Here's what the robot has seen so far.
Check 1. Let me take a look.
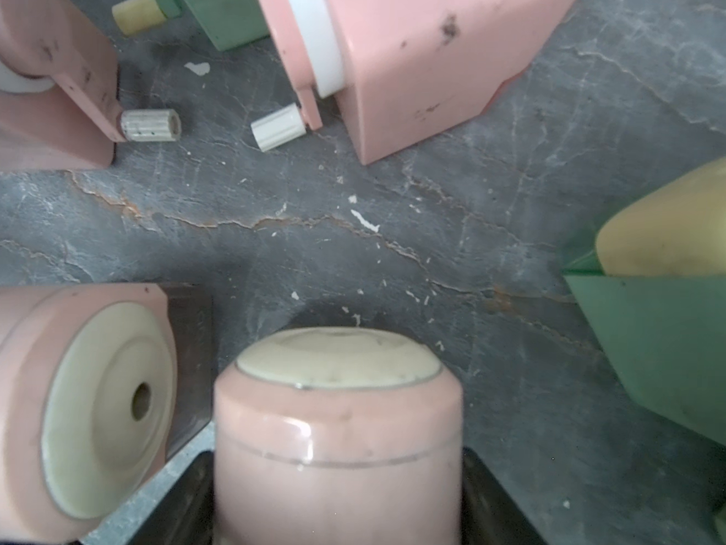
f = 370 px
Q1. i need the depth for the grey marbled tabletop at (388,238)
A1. It's roughly 15 cm from the lens.

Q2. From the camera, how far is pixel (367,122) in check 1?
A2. 11 cm or so.

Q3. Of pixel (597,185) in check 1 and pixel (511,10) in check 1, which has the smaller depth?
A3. That would be pixel (511,10) in check 1.

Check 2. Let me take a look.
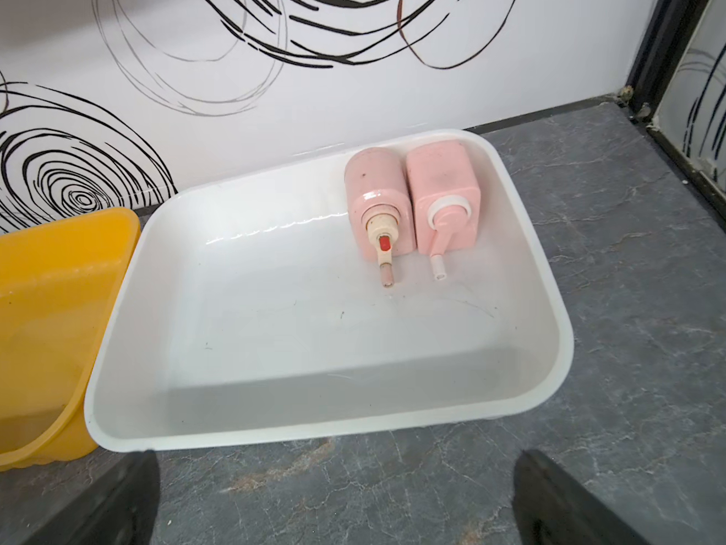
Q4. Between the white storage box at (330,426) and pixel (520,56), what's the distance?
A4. Straight line: 43 cm.

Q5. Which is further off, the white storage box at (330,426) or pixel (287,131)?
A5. That would be pixel (287,131).

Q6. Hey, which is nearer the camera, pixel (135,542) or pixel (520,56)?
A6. pixel (135,542)

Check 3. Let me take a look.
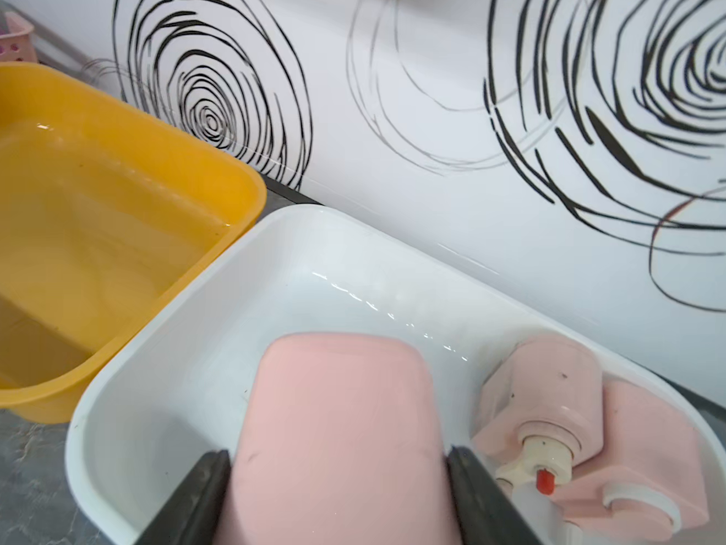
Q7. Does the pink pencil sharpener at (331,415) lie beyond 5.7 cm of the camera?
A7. Yes

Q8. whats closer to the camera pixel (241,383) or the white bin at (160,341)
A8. The white bin at (160,341) is the nearer one.

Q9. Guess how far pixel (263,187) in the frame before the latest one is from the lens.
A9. It's about 39 cm away.

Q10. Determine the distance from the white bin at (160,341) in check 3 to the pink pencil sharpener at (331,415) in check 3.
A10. Roughly 18 cm.

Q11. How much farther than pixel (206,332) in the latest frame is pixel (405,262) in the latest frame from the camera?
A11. Around 5 cm deeper.

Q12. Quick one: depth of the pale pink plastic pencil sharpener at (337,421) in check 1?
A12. The depth is 7 cm.

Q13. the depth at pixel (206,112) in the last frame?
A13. It's about 47 cm away.

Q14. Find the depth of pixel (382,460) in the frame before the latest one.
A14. Its depth is about 28 cm.

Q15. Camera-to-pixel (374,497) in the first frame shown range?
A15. Its depth is about 7 cm.

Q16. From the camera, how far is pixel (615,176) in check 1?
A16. The depth is 16 cm.

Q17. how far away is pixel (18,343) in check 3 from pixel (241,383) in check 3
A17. Just about 17 cm.

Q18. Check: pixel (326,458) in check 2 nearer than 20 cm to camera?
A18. No

